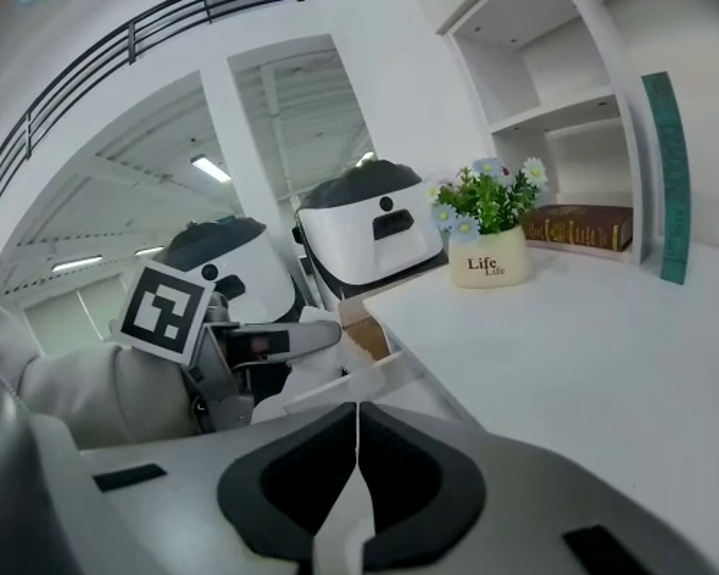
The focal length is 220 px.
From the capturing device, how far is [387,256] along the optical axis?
78.5 centimetres

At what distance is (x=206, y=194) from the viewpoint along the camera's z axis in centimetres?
364.3

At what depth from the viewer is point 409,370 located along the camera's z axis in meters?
0.42

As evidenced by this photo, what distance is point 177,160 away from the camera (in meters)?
2.25

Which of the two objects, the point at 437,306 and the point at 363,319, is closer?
the point at 437,306

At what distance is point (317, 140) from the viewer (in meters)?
3.79

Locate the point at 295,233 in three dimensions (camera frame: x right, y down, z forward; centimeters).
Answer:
(-33.1, -28.2, 109.6)

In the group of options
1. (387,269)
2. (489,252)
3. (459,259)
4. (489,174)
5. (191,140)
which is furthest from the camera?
(191,140)

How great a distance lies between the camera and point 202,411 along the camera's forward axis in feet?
0.45

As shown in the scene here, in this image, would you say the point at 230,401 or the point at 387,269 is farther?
the point at 387,269

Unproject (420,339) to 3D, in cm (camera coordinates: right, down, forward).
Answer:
(7.2, 6.1, 24.6)

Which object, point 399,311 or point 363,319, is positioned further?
point 363,319

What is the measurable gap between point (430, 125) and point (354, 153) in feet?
14.52

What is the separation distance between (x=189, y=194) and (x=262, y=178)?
337.8 centimetres

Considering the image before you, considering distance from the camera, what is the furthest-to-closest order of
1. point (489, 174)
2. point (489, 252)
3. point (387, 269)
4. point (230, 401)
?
1. point (387, 269)
2. point (489, 252)
3. point (489, 174)
4. point (230, 401)

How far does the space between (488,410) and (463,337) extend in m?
0.10

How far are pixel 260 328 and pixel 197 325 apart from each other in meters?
0.05

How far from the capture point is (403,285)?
0.41 meters

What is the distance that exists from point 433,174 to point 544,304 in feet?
3.03

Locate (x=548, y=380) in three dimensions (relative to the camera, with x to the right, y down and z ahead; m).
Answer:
(0.151, 0.072, 0.131)

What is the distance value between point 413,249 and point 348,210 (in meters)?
0.28

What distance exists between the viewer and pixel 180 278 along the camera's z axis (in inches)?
5.29

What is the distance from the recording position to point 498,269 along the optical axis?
270mm
